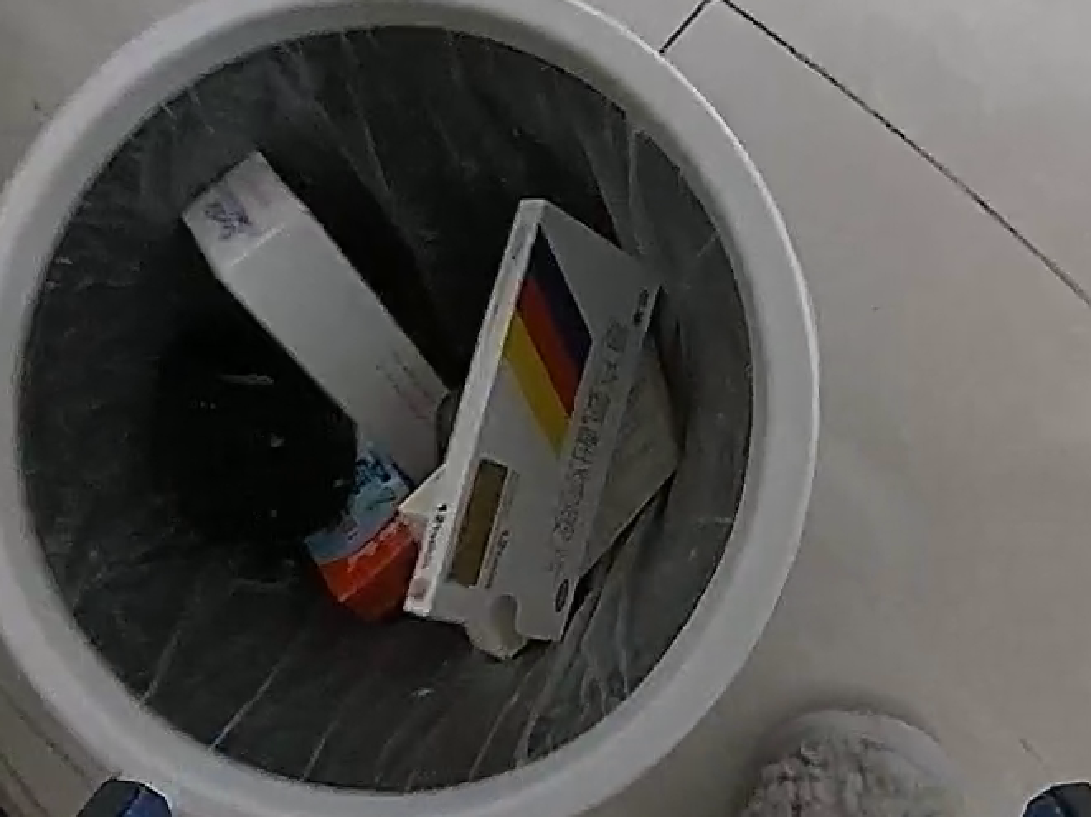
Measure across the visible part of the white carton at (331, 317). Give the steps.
Real span ~ 3.4 cm
Endpoints: (289, 353), (369, 287)
Span in the image = sqrt((369 - 289)**2 + (353 - 287)**2) = 104 px
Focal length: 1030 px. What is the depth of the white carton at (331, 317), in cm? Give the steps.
Distance from the camera = focal length * real span / span in the image = 1030 * 3.4 / 104 = 33.7 cm
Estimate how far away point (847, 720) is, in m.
0.490
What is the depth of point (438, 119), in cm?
29.5
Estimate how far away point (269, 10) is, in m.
0.250
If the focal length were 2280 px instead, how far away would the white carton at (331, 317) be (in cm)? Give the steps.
Distance from the camera = focal length * real span / span in the image = 2280 * 3.4 / 104 = 74.5 cm
